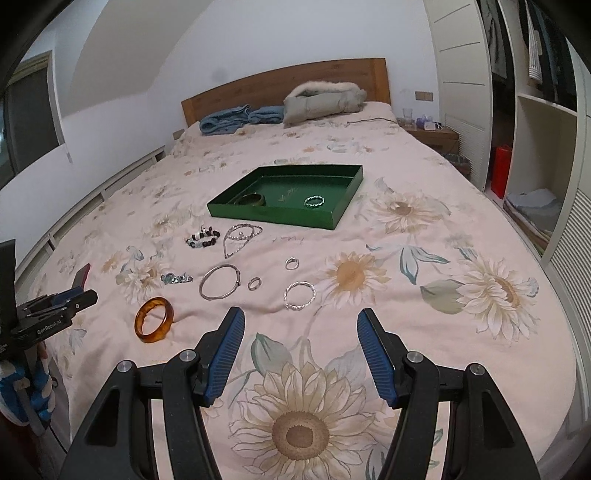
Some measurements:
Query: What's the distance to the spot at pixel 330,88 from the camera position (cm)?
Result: 121.4 cm
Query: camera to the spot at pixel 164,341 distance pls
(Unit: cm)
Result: 25.0 cm
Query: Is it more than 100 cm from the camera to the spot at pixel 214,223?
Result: no
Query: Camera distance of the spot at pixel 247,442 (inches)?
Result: 5.9 in
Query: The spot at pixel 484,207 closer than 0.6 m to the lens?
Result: yes
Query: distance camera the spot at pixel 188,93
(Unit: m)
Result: 1.616 m
